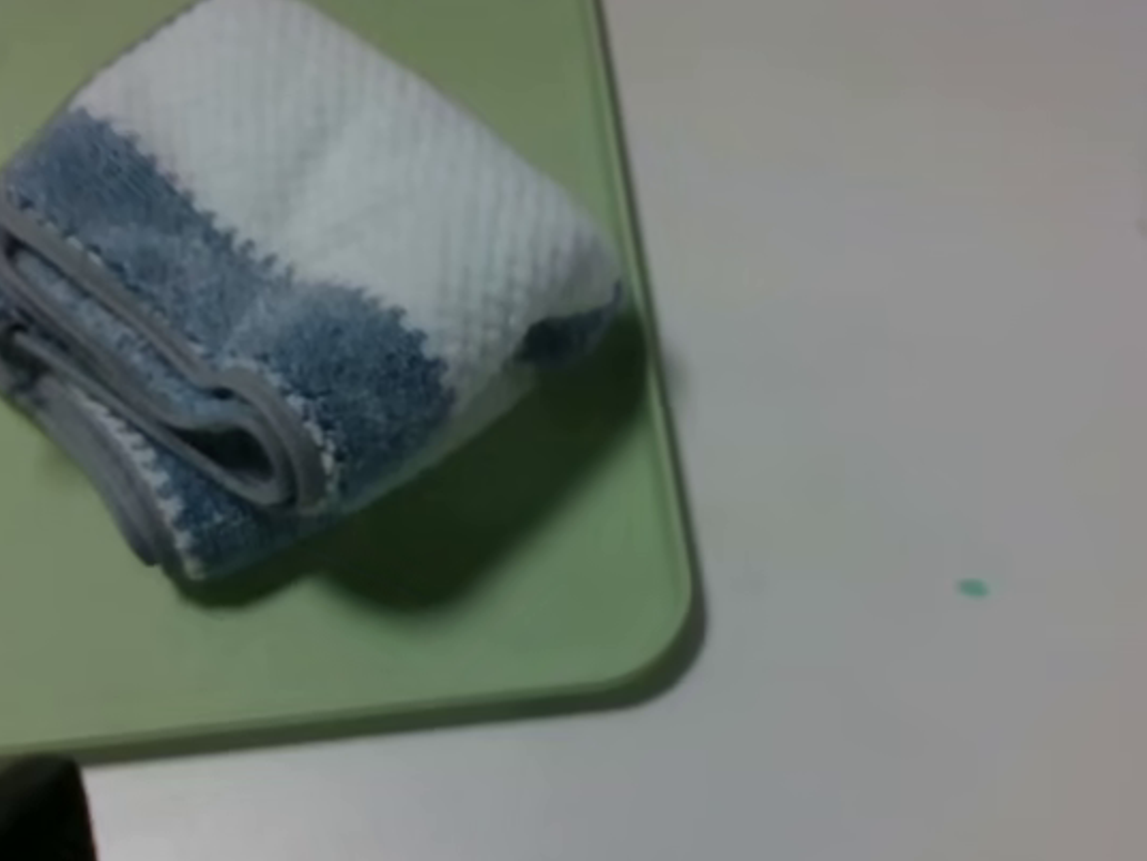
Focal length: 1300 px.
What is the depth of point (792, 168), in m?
0.498
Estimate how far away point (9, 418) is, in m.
0.435
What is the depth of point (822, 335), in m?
0.454
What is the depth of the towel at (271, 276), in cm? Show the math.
True size ~ 15.4 cm
Endpoints: (74, 460), (454, 108)
Size in the image = sqrt((454 - 74)**2 + (460 - 108)**2) = 518 px
Distance from the camera = focal length * true size / size in the image = 1300 * 15.4 / 518 = 38.6 cm
